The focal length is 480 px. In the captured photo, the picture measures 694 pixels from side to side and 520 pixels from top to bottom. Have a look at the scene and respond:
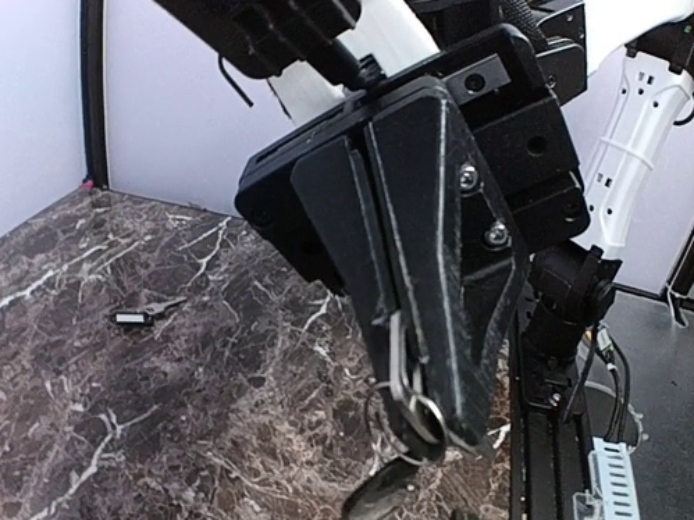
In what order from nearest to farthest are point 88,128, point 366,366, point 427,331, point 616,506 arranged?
1. point 427,331
2. point 616,506
3. point 366,366
4. point 88,128

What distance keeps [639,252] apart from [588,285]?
31.8cm

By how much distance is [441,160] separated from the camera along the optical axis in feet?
0.339

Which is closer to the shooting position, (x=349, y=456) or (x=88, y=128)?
(x=349, y=456)

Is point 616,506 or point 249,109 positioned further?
point 249,109

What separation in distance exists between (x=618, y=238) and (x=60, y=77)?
0.818 m

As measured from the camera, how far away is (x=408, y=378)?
8.6cm

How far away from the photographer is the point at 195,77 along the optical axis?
0.688 meters

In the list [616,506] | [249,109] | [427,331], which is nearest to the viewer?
[427,331]

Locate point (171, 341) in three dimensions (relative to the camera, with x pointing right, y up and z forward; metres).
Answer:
(-0.178, -0.081, 0.456)

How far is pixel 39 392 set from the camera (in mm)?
367

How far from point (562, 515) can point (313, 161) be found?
36.2 cm

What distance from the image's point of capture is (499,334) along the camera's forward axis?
114mm

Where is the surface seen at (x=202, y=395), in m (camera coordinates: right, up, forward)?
(-0.130, -0.120, 0.403)

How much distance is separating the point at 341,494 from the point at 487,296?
275mm

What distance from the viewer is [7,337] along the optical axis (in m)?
0.416

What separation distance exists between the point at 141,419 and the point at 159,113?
1.793ft

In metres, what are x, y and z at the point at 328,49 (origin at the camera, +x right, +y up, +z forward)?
(-0.005, 0.054, 0.115)

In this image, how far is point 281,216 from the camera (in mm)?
145

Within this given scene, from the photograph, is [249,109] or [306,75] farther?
[249,109]

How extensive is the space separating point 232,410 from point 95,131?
619 mm

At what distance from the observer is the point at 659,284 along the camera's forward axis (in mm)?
643

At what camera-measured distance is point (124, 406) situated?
1.229 feet
